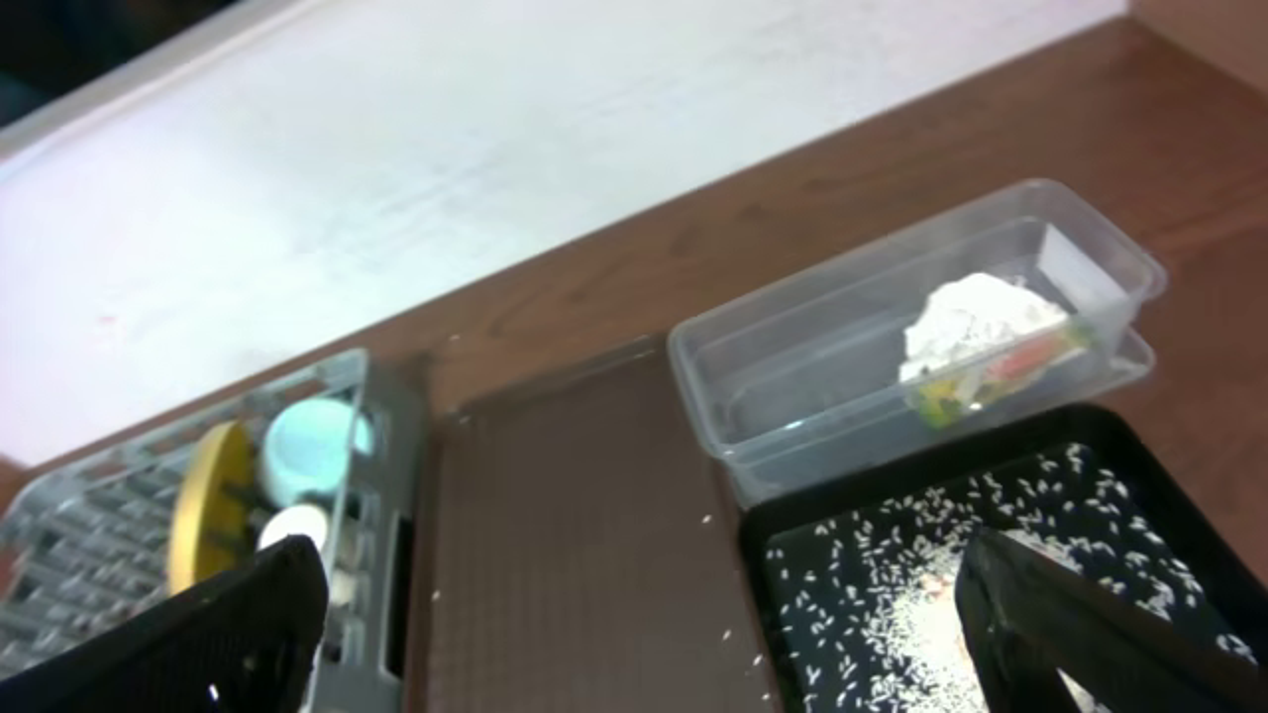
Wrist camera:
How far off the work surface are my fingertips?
The tool tip's height over the work surface is 39.4 cm.

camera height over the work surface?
The lens's height over the work surface is 48.3 cm.

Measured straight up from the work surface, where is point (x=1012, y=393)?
Point (x=1012, y=393) is 3.0 cm above the work surface.

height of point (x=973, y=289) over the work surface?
Measured up from the work surface, point (x=973, y=289) is at 4.2 cm.

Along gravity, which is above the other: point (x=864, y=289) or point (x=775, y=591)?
Of point (x=864, y=289) and point (x=775, y=591), point (x=864, y=289) is higher.

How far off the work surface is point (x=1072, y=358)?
Point (x=1072, y=358) is 4.2 cm above the work surface.

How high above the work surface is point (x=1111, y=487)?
Point (x=1111, y=487) is 0.0 cm above the work surface.

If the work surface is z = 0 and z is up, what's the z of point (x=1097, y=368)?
Measured up from the work surface, point (x=1097, y=368) is at 2.0 cm.

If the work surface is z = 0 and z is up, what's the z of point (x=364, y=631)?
Point (x=364, y=631) is 5.0 cm above the work surface.

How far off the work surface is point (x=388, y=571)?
Relative to the work surface, the height of point (x=388, y=571) is 3.0 cm.

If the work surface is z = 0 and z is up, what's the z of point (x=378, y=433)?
Relative to the work surface, the height of point (x=378, y=433) is 6.6 cm.

